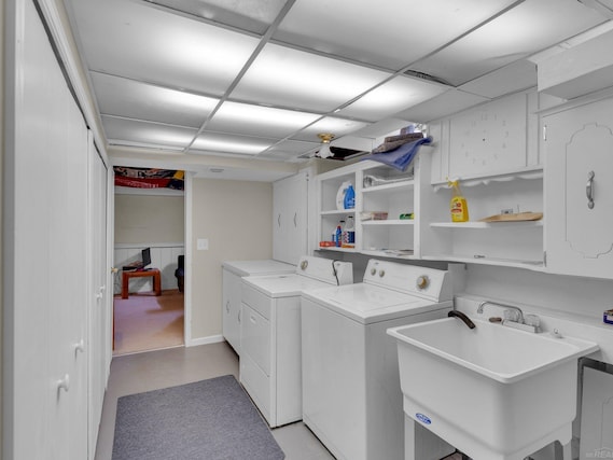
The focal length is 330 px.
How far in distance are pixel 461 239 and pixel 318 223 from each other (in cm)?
141

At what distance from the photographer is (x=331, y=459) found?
201 cm

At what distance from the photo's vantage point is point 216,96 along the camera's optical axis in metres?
1.89

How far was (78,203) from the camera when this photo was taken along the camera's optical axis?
1464 mm

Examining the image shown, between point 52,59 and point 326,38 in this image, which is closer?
point 52,59

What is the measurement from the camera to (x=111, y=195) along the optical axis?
10.6ft

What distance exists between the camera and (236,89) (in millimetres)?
1814

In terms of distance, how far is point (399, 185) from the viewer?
7.88 feet

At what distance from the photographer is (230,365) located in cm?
335

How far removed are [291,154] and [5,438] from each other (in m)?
3.06

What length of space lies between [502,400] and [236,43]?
1716mm

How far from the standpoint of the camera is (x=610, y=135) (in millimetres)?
1348

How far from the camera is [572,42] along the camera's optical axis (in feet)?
4.55

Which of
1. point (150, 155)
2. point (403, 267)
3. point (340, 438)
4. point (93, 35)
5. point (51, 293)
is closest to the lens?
point (51, 293)

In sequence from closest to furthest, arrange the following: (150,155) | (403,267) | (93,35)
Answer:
(93,35) → (403,267) → (150,155)

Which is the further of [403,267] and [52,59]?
[403,267]

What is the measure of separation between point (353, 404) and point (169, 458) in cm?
120

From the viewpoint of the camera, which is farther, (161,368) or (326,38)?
(161,368)

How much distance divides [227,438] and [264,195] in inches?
111

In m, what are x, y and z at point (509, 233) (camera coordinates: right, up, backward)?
(1.20, -0.02, -1.96)

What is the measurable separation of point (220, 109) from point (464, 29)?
4.66 ft

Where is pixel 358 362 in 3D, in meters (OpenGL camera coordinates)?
(0.28, -0.72, -1.79)

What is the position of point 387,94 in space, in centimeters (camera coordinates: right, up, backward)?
(46, 77, -188)
